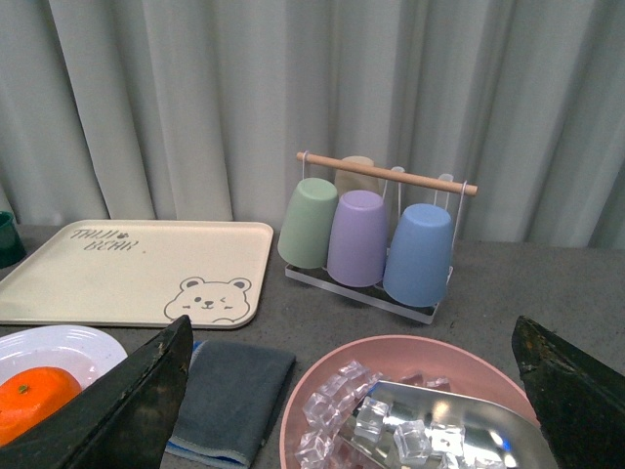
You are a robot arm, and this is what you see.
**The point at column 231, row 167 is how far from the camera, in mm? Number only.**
688

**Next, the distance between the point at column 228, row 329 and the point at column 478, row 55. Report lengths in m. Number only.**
0.521

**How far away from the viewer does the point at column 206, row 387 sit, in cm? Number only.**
41.0

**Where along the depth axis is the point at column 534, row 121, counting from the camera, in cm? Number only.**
61.4

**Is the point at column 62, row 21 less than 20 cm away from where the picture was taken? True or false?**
False.

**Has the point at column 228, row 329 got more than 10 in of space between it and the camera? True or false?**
True.

